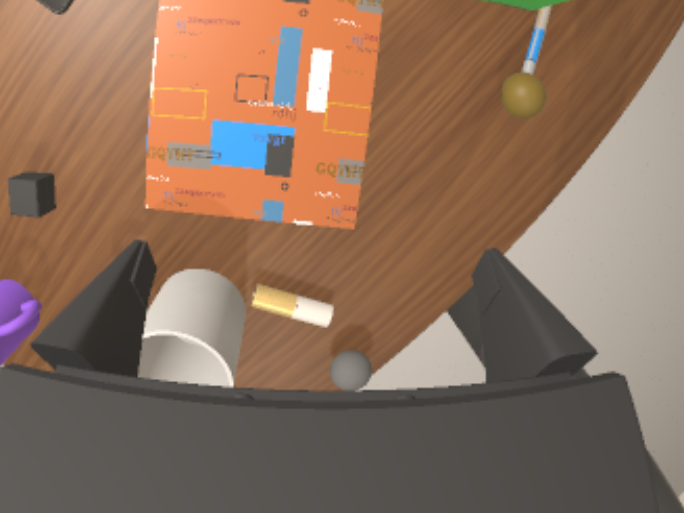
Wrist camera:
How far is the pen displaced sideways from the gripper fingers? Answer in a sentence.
The arm's lateral step to align the jaws with the pen is 7.8 inches to the right.
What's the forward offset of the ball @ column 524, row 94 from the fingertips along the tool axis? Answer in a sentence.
Counting only the direction the gripper points, the ball @ column 524, row 94 is ahead of the jaw tips by 7.5 inches.
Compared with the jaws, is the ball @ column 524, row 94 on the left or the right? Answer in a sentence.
Relative to the gripper, the ball @ column 524, row 94 is on the right.
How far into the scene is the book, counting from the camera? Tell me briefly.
The scene depth at the book is 11.7 inches.
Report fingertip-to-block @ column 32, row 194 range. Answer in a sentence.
Measured at the fingertips, my distance to the block @ column 32, row 194 is 11.5 inches.
